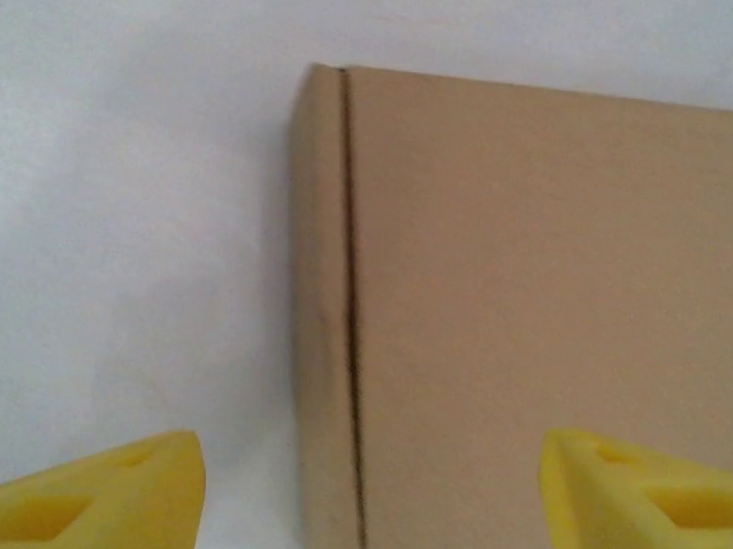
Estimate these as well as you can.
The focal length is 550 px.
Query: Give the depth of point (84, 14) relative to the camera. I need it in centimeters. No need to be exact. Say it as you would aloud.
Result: Eighteen centimetres
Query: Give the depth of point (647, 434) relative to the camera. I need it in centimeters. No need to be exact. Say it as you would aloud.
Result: Eighteen centimetres
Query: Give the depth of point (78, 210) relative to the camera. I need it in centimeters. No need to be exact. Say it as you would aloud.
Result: Eighteen centimetres
